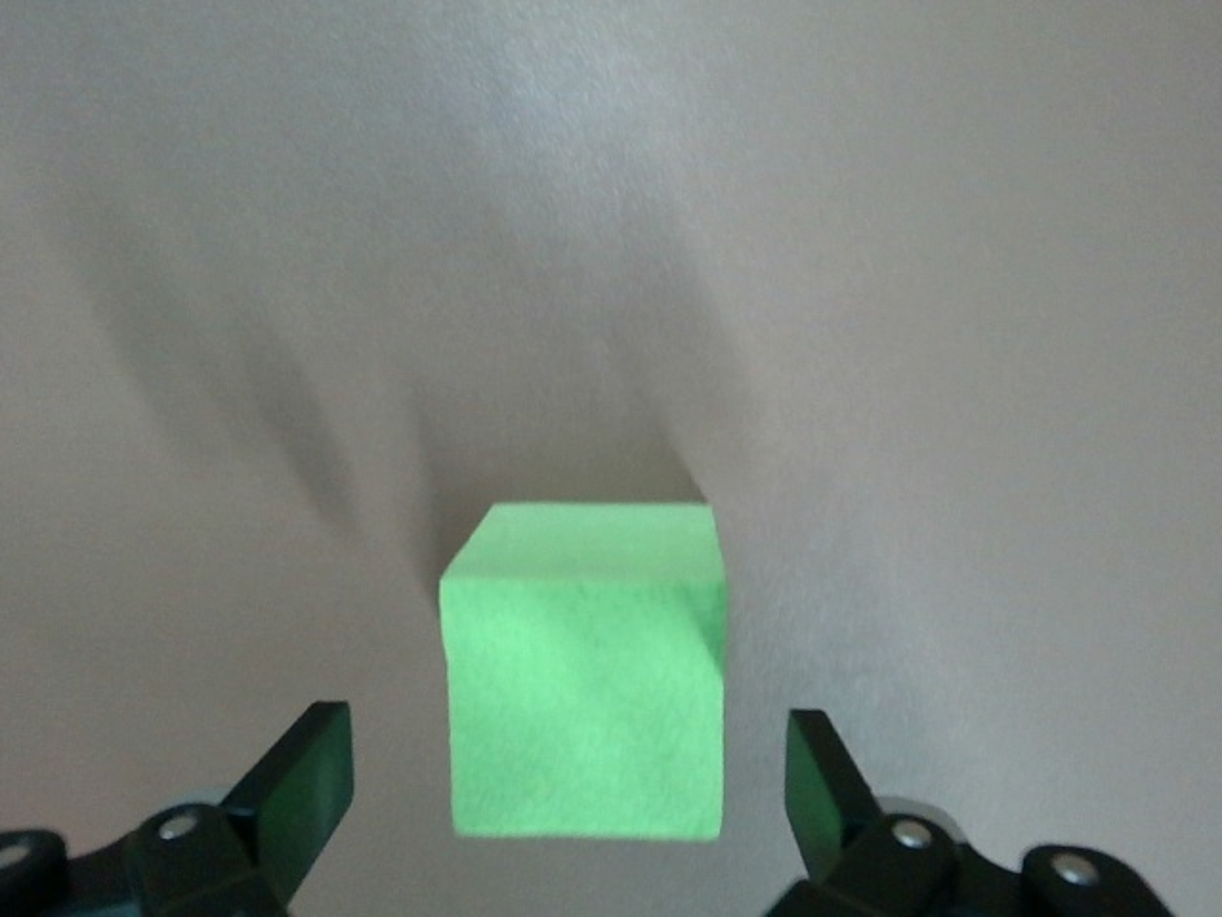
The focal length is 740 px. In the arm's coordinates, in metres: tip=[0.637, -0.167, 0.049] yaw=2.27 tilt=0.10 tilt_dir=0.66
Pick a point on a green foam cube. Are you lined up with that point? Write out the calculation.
Green foam cube: at (583, 610)
Spot straight below the gripper: (570, 746)
Gap right in the image ≈ 0.004 m
Gap up in the image ≈ 0.034 m
Image right, in the arm's axes = (cos(yaw), sin(yaw)) = (cos(2.27), sin(2.27)) = (-0.644, 0.765)
Image up, in the arm's axes = (-sin(yaw), cos(yaw)) = (-0.765, -0.644)
Move = gap right * image right + gap up * image up = 0.004 * (-0.644, 0.765) + 0.034 * (-0.765, -0.644) = (-0.029, -0.019) m
New position = tip + move = (0.637, -0.167) + (-0.029, -0.019) = (0.608, -0.186) m
Length of the move = sqrt((-0.029)^2 + (-0.019)^2) = 0.035 m
Lined up (within 0.02 m)? 0.035 >= 0.02, so no
